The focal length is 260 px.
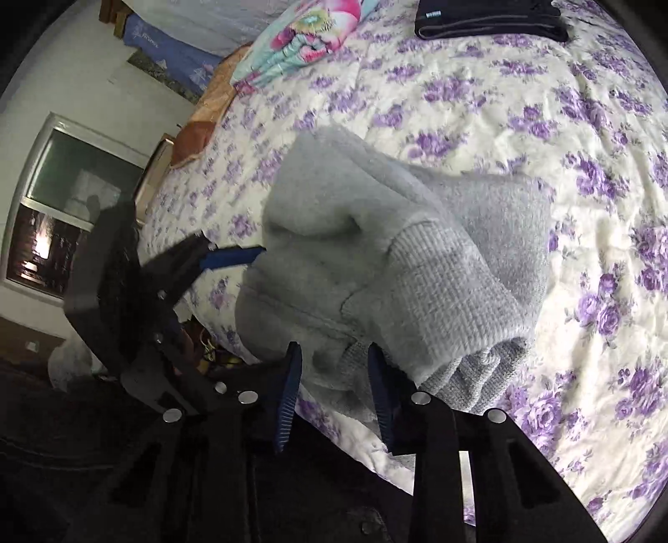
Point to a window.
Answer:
(54, 217)

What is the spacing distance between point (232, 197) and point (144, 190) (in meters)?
1.455

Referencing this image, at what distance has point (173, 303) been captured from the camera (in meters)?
0.177

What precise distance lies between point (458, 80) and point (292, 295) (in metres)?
0.297

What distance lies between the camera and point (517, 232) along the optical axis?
116 mm

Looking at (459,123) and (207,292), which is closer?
(459,123)

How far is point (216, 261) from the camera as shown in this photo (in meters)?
0.206

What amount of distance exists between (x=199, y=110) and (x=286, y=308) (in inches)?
34.49

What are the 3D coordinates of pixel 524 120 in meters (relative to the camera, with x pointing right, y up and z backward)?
(0.170, 0.147, -0.148)

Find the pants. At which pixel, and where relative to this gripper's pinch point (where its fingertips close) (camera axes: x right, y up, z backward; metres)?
(439,284), offset (0.036, 0.037, 0.043)

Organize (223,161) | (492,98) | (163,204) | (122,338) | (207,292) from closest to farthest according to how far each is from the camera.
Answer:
(122,338)
(492,98)
(207,292)
(223,161)
(163,204)

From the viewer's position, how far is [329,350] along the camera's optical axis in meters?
0.138

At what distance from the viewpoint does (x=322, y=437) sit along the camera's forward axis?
0.210 meters

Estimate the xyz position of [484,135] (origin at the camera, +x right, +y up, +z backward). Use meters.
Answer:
(0.133, 0.133, -0.171)

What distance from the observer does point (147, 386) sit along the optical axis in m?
0.129

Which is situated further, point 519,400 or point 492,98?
point 492,98

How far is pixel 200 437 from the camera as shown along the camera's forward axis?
0.058m

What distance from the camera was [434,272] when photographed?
0.291 ft
